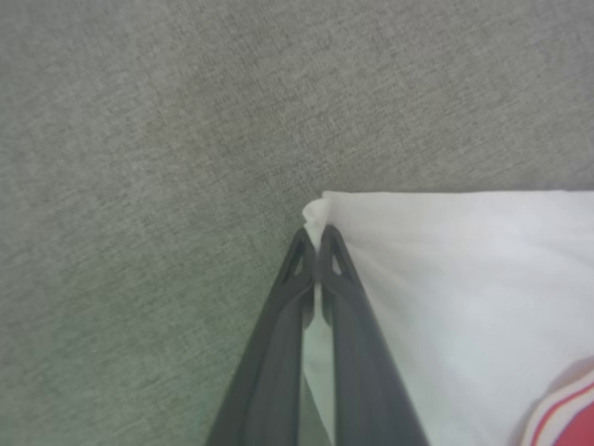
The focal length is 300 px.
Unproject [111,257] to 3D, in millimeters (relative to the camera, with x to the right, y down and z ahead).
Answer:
(-59, 11, 104)

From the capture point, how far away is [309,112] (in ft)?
0.320

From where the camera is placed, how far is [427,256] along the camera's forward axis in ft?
0.330

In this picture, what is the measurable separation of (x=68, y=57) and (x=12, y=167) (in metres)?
0.039

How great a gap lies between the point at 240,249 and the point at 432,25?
9.8 centimetres

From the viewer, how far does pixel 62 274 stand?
10.5 cm

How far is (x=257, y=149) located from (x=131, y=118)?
0.134 feet

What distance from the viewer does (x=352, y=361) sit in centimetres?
6.2

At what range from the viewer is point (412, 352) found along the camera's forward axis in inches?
4.09

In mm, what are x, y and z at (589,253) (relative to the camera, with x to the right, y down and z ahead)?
(107, 11, 99)

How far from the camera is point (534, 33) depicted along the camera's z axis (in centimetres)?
9.3

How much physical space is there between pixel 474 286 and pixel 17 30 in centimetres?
17.5

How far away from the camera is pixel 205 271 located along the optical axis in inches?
4.06

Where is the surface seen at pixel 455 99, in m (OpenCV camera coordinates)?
(0.054, -0.042, 0.096)

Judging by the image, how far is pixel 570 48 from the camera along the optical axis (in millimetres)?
93

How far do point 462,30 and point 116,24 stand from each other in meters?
0.113

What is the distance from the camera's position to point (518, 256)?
10.0cm
